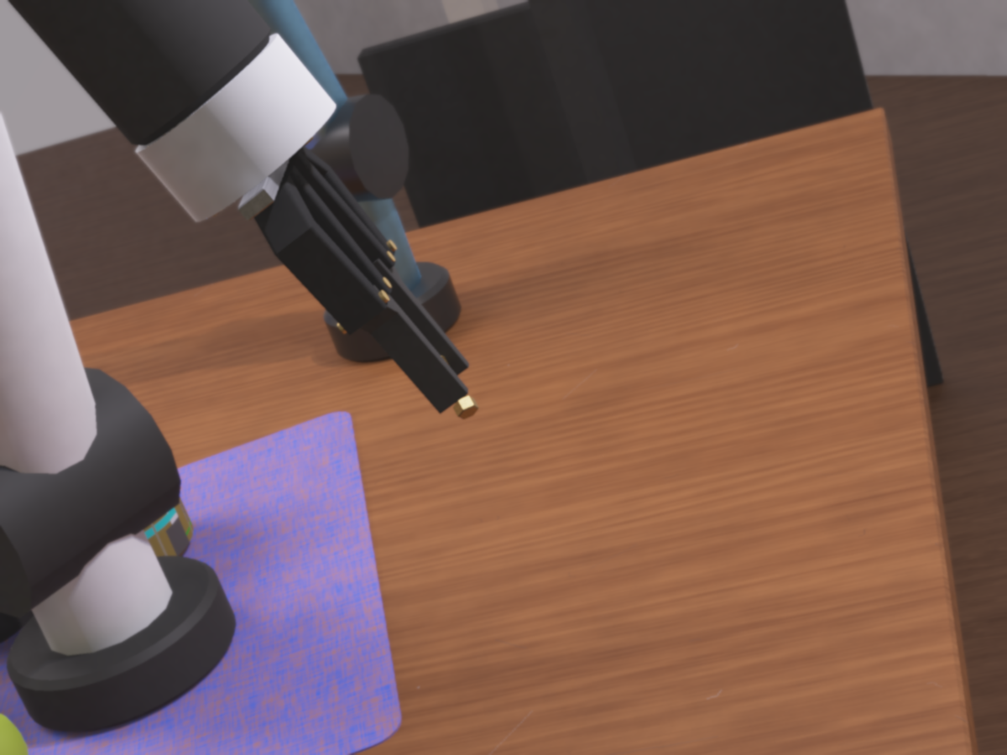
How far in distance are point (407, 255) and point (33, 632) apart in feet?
1.376

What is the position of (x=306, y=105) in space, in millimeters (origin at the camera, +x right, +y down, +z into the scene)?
(-69, -96, 692)

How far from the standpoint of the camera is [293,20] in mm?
1295

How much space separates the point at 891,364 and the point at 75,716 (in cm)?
49.8

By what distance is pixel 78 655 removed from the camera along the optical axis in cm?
105.6

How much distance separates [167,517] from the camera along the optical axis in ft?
3.903

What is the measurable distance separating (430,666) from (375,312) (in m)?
0.348

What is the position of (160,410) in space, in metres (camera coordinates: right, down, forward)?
(-0.252, 0.024, 1.441)

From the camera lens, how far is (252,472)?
1.286 m

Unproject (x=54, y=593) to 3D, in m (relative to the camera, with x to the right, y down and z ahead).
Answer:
(-0.238, 0.115, 1.041)

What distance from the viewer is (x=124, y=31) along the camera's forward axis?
0.665m

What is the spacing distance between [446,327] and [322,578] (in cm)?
31.5

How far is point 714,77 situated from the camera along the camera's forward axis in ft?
8.445

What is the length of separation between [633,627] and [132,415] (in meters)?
0.289

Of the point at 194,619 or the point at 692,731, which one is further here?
the point at 194,619

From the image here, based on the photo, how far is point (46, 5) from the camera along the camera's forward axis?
0.666m

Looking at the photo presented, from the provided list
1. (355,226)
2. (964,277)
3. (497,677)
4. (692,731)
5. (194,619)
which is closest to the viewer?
(355,226)

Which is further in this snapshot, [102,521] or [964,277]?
[964,277]

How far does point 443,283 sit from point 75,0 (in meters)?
0.741

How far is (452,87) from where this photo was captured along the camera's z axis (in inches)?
103.39

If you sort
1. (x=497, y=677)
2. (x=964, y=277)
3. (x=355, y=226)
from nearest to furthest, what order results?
(x=355, y=226) → (x=497, y=677) → (x=964, y=277)

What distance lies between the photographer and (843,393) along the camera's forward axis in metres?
1.122

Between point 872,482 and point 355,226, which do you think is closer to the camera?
point 355,226
